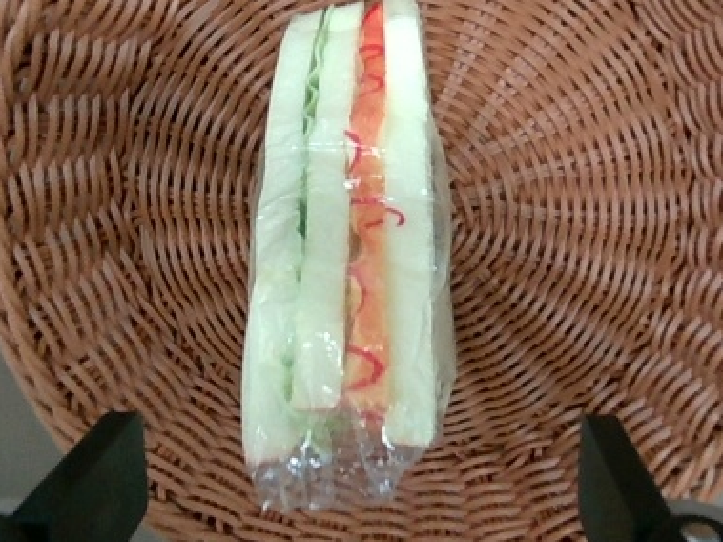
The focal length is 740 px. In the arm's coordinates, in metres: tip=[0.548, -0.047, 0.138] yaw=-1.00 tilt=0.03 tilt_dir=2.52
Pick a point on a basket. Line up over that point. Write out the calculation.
Basket: at (666, 180)
Going straight down, the gripper lands at: (375, 389)
Gap right in the image: about 0.102 m
Gap up in the image: about 0.033 m
Image right, in the arm's axes = (cos(yaw), sin(yaw)) = (cos(-1.00), sin(-1.00)) = (0.540, -0.841)
Image up, in the arm's axes = (-sin(yaw), cos(yaw)) = (0.841, 0.540)
Move = gap right * image right + gap up * image up = 0.102 * (0.540, -0.841) + 0.033 * (0.841, 0.540) = (0.083, -0.068) m
New position = tip + move = (0.548, -0.047) + (0.083, -0.068) = (0.631, -0.115) m
Length of the move = sqrt(0.083^2 + (-0.068)^2) = 0.107 m
Lined up to begin with (within 0.02 m)? 0.107 >= 0.02, so no
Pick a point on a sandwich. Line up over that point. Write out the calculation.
Sandwich: at (346, 247)
Going straight down, the gripper lands at: (375, 389)
Gap right in the image: about -0.009 m
Gap up in the image: about 0.030 m
Image right, in the arm's axes = (cos(yaw), sin(yaw)) = (cos(-1.00), sin(-1.00)) = (0.540, -0.841)
Image up, in the arm's axes = (-sin(yaw), cos(yaw)) = (0.841, 0.540)
Move = gap right * image right + gap up * image up = -0.009 * (0.540, -0.841) + 0.030 * (0.841, 0.540) = (0.020, 0.024) m
New position = tip + move = (0.548, -0.047) + (0.020, 0.024) = (0.568, -0.023) m
Length of the move = sqrt(0.020^2 + 0.024^2) = 0.031 m
Lined up to begin with (within 0.02 m)? 0.031 >= 0.02, so no
